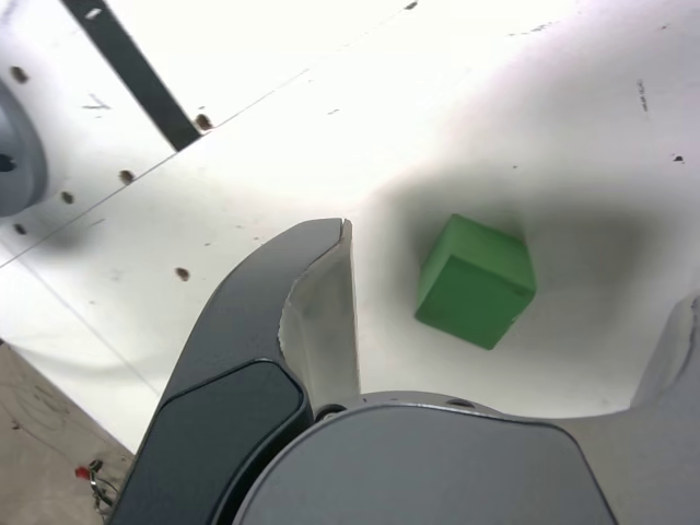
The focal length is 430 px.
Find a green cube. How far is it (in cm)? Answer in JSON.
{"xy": [476, 281], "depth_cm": 17.8}
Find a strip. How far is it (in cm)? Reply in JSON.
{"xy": [131, 71], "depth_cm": 20.5}
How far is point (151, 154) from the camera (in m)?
0.23
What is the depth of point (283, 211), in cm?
23.0
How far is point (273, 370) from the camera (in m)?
0.07
